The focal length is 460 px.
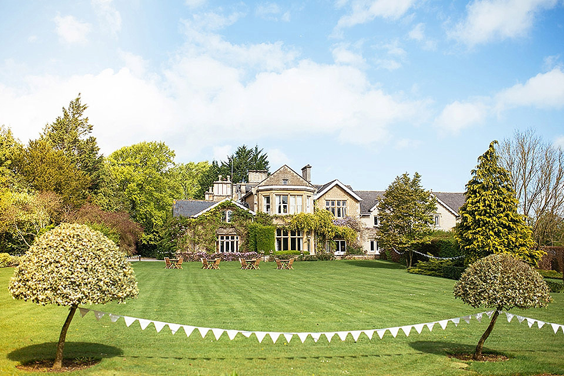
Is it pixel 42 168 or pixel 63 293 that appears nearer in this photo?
pixel 63 293

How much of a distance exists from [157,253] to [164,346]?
36.6 metres

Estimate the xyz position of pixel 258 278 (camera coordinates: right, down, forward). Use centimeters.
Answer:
(-127, 480, 2473)

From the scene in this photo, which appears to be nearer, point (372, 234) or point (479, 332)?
point (479, 332)

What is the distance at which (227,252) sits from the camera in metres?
42.5

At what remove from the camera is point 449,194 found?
54031mm

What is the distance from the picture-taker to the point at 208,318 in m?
12.1

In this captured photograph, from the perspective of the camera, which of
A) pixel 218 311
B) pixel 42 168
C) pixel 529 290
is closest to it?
pixel 529 290

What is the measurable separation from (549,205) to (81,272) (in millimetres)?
36800

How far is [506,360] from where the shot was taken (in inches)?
336

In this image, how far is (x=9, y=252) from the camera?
35.7 metres

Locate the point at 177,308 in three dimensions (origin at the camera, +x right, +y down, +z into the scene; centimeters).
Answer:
(-309, 354, 1370)

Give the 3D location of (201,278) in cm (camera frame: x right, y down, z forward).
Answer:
(-425, 478, 2462)

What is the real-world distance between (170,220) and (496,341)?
35545 millimetres

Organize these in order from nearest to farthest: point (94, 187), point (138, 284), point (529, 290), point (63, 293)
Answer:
point (63, 293), point (529, 290), point (138, 284), point (94, 187)

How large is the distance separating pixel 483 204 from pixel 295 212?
21.3m

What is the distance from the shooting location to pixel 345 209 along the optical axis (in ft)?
152

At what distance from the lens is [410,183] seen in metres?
33.8

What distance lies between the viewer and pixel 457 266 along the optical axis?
26312 millimetres

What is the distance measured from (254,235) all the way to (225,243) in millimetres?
2925

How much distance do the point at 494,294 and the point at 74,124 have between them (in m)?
48.2

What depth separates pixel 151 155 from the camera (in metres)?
48.4

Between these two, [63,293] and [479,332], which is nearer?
[63,293]
